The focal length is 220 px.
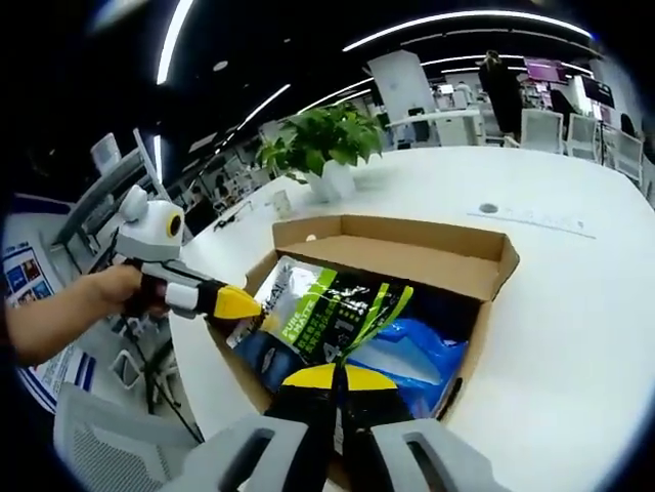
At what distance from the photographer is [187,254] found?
97.8 centimetres

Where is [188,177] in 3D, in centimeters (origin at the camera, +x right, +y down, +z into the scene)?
(-420.5, -241.2, 473.7)

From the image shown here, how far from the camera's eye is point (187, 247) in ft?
3.746

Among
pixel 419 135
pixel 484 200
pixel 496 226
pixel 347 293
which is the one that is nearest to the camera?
pixel 347 293

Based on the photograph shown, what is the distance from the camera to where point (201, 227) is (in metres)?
2.358

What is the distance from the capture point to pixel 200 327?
398mm

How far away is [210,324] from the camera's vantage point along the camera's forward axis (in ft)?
0.711

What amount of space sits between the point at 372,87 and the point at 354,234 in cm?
616.1

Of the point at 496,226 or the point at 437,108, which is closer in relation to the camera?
the point at 496,226

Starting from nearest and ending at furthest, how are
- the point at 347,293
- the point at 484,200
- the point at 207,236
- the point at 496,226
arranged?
the point at 347,293
the point at 496,226
the point at 484,200
the point at 207,236

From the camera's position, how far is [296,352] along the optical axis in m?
0.158

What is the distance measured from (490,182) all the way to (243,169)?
21.593 feet

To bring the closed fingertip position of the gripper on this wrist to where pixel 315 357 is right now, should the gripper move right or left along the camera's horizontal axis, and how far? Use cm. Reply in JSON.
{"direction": "left", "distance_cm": 2.8}

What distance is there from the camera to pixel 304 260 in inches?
10.76

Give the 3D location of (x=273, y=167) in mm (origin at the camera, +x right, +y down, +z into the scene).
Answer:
(-185, -278, 570)

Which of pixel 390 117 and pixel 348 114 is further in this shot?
pixel 390 117

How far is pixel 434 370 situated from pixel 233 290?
0.630 ft

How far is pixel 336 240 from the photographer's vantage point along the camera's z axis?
36.9 cm

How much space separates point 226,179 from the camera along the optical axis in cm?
539.0

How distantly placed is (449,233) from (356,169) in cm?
73.7

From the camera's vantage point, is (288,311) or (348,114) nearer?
(288,311)

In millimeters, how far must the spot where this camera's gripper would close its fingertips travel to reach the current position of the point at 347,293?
54

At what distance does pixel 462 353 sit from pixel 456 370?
25 mm

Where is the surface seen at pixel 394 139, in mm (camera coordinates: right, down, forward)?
(1198, -2578, 3911)

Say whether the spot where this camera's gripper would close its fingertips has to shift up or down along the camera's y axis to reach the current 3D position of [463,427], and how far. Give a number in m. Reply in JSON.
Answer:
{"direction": "down", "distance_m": 0.090}

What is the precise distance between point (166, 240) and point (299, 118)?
460 mm

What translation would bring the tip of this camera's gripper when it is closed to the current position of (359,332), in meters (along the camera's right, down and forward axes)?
(0.004, -0.008, 0.015)
